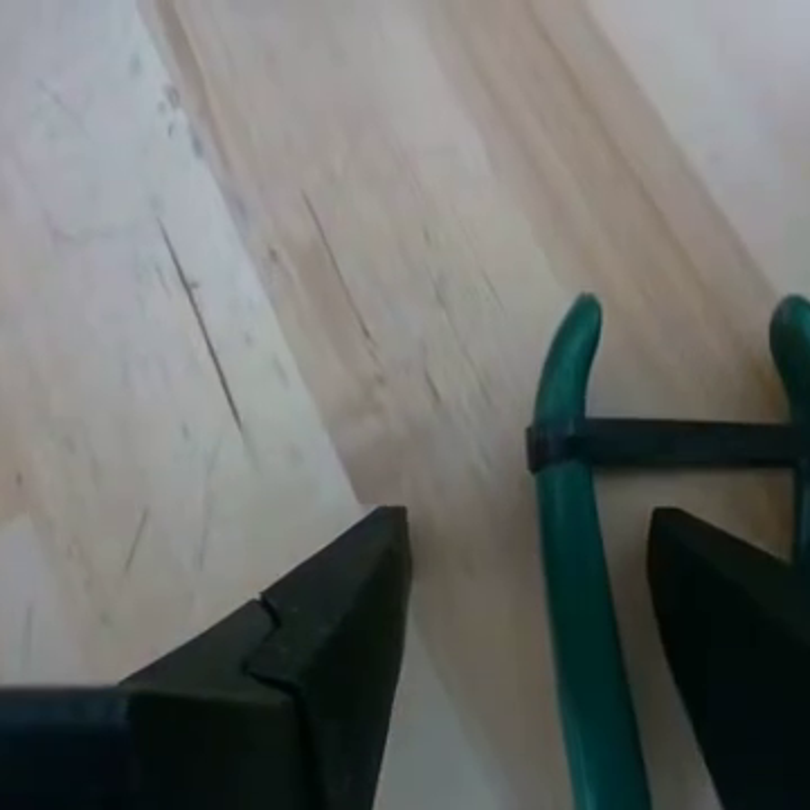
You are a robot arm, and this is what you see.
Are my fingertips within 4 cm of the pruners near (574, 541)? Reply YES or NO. YES
